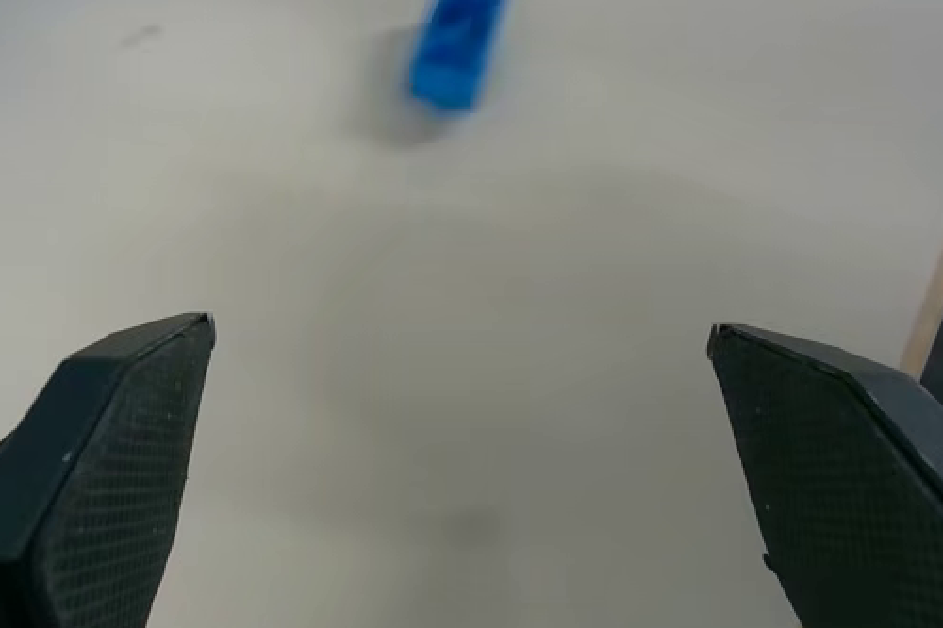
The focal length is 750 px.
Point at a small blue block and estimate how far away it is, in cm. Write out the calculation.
Pixel: (449, 66)
Edge pixels: (422, 32), (489, 53)
Span in the image = sqrt((489 - 422)**2 + (53 - 32)**2) = 70 px
Actual span ~ 1.6 cm
Depth = focal length * actual span / span in the image = 750 * 1.6 / 70 = 17.1 cm
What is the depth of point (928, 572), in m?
0.060
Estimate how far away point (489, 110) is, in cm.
16.8
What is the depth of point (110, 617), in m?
0.067
